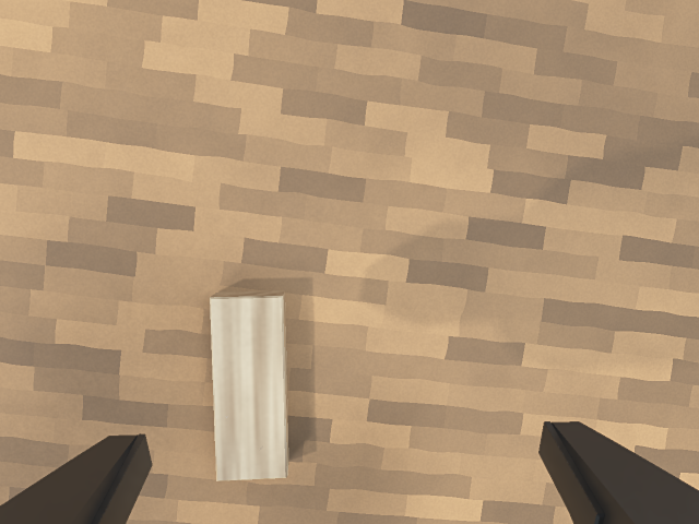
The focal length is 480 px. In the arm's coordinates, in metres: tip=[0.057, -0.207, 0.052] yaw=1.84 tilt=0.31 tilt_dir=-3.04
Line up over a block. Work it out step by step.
Block: pixel (249, 384)
Spot straight below the gripper: (333, 354)
Gap right in the image: about -0.026 m
Gap up in the image: about -0.005 m
Image right, in the arm's axes = (cos(yaw), sin(yaw)) = (cos(1.84), sin(1.84)) = (-0.266, 0.964)
Image up, in the arm's axes = (-sin(yaw), cos(yaw)) = (-0.964, -0.266)
Move = gap right * image right + gap up * image up = -0.026 * (-0.266, 0.964) + (-0.005) * (-0.964, -0.266) = (0.012, -0.024) m
Target = tip + move = (0.057, -0.207) + (0.012, -0.024) = (0.069, -0.231) m
Length of the move = sqrt(0.012^2 + (-0.024)^2) = 0.027 m
Already lined up (within 0.02 m)? 0.027 >= 0.02, so no
